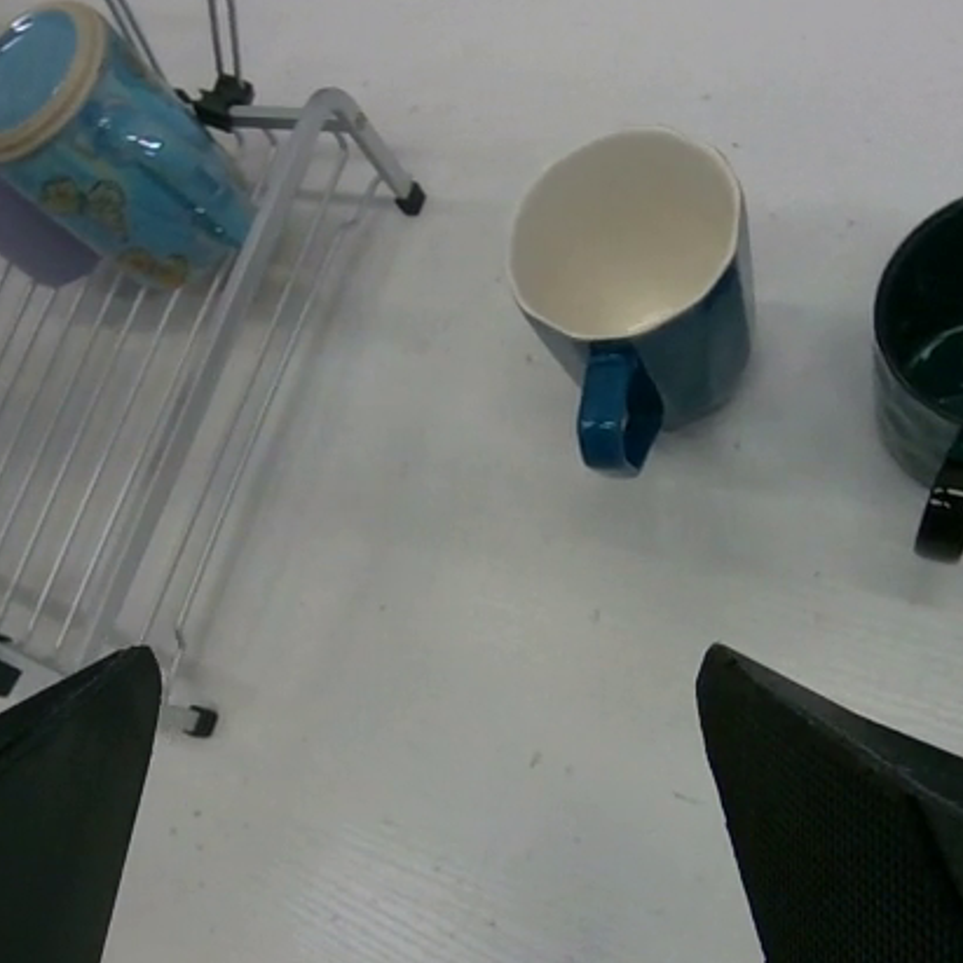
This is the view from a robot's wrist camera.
1. The light blue cup at pixel (x=66, y=113) is how far from the blue mug at pixel (x=629, y=235) in millimeters? Just the number.
239
2. width of the blue mug at pixel (x=629, y=235) in millimeters? Just the number.
72
3. How much distance separates the camera from the blue mug at pixel (x=629, y=235) in millimeters? Just the number.
317
4. What is the true length of the blue mug at pixel (x=629, y=235), not its size in pixels in millimeters? Just the number.
114
